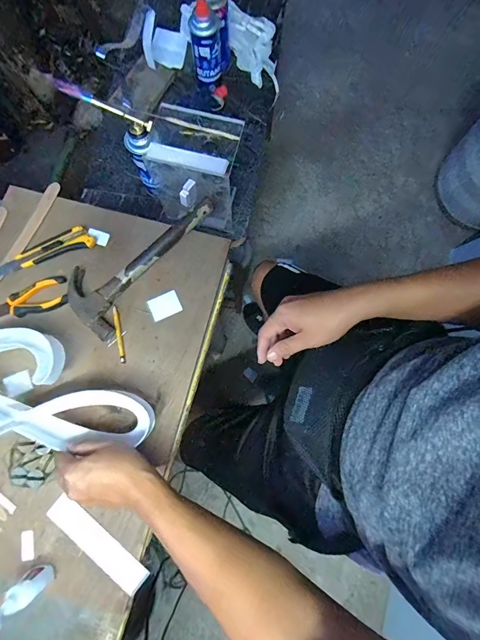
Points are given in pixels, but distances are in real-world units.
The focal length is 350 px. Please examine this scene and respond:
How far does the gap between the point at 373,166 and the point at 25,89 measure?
133.5cm

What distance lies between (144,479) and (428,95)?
1.470 meters

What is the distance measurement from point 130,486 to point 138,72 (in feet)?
3.063

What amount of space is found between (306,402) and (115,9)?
1804mm

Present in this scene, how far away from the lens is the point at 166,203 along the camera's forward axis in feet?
2.625

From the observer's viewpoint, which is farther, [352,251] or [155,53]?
[352,251]

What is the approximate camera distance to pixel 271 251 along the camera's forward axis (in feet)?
4.711

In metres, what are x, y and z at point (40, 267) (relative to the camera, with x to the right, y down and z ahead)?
(-0.339, -0.089, 0.593)

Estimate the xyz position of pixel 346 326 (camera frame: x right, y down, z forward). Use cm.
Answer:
(13.2, 0.8, 43.4)

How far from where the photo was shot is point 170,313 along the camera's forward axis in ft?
1.931

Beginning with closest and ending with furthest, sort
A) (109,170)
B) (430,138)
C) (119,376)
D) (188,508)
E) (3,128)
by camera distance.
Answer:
(188,508) < (119,376) < (109,170) < (3,128) < (430,138)

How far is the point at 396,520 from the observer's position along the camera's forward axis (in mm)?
324

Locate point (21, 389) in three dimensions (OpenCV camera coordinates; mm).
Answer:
(-348, 110, 555)

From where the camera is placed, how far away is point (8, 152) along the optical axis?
1.293 metres

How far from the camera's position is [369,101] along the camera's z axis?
134.6 cm

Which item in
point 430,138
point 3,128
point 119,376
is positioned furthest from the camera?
point 430,138

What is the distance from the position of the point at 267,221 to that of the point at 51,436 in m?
1.157

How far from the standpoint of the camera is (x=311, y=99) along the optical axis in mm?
1406

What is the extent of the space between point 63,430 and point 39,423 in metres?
0.035

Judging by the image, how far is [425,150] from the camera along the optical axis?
4.678 ft

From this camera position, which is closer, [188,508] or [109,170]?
[188,508]

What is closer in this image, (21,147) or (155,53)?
(155,53)

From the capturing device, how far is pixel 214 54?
0.788m
